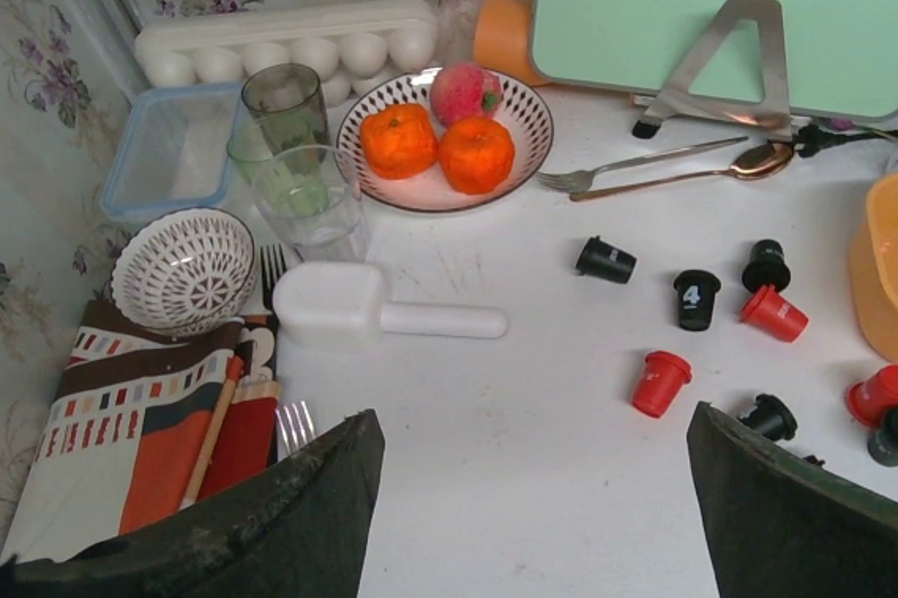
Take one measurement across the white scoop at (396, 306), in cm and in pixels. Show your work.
Physical size ≈ 15.6 cm
Edge pixels: (273, 306), (472, 306)
Size in the image = 472 - 273 = 199 px
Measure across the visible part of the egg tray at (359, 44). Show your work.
Physical size ≈ 28.5 cm
Edge pixels: (146, 71), (436, 45)
Size in the image = sqrt((436 - 146)^2 + (71 - 45)^2) = 291 px
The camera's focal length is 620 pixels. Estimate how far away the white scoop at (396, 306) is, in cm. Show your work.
Distance = focal length * physical size / size in the image = 620 * 15.6 / 199 = 48.6 cm
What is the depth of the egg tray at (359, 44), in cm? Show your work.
Distance = focal length * physical size / size in the image = 620 * 28.5 / 291 = 60.7 cm
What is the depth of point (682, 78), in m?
0.566
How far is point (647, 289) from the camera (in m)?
0.517
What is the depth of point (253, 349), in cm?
48.4
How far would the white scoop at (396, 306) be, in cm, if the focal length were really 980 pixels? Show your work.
Distance = focal length * physical size / size in the image = 980 * 15.6 / 199 = 76.8 cm
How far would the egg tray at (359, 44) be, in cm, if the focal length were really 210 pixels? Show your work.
Distance = focal length * physical size / size in the image = 210 * 28.5 / 291 = 20.6 cm
